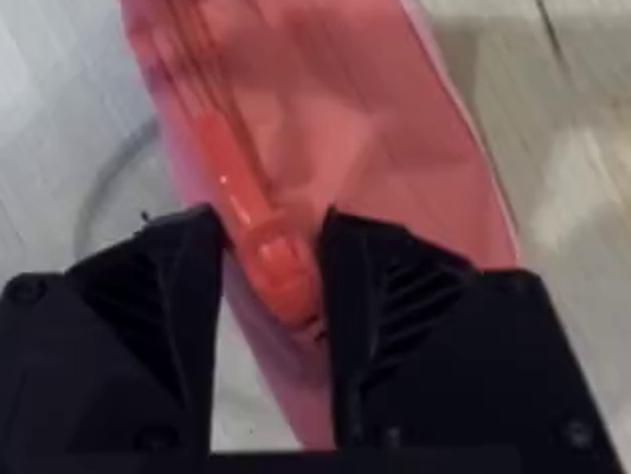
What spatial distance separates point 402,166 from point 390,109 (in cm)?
1.8

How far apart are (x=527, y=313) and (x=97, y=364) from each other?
0.078 m

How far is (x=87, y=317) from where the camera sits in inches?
5.41

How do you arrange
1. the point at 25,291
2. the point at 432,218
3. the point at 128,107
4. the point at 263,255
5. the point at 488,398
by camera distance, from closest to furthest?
the point at 488,398
the point at 25,291
the point at 263,255
the point at 432,218
the point at 128,107

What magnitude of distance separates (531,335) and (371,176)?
101 millimetres

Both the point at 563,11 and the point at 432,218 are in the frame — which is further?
the point at 563,11

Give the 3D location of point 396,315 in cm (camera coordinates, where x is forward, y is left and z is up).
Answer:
(14.4, -1.5, -1.5)

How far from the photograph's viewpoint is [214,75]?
0.679 ft

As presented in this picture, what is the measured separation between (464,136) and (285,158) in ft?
0.195

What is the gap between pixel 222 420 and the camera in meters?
0.310

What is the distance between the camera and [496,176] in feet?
0.892

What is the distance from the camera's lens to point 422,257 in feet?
0.525

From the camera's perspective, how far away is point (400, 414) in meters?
0.119

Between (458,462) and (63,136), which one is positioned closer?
(458,462)

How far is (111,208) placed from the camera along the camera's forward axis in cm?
28.9

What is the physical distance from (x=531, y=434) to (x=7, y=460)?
78 millimetres

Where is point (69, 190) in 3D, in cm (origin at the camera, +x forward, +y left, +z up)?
(28.9, 9.8, 1.9)

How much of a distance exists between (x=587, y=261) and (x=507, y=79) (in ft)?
0.239

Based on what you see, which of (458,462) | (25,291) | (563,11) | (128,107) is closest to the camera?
(458,462)

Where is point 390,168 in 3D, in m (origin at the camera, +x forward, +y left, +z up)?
(0.228, -0.023, 0.021)

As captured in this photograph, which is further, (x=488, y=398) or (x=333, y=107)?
(x=333, y=107)

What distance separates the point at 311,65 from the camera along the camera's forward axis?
0.218m

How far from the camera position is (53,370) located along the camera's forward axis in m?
0.125
